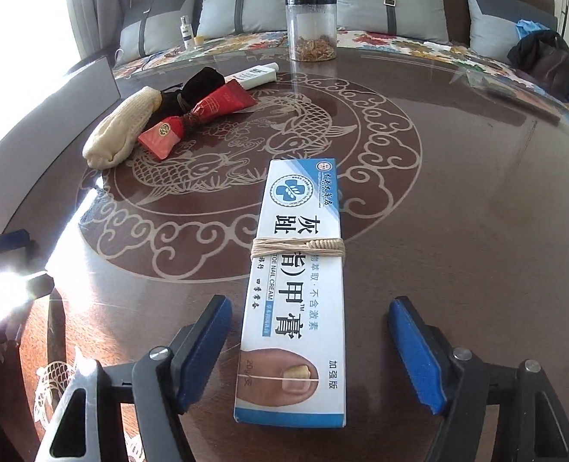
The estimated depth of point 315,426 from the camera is 2.9in.
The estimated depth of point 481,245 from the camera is 5.2in.
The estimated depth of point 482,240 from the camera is 5.3in.
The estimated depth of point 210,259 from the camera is 5.9in.
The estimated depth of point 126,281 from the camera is 5.8in.
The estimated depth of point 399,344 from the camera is 3.9in.
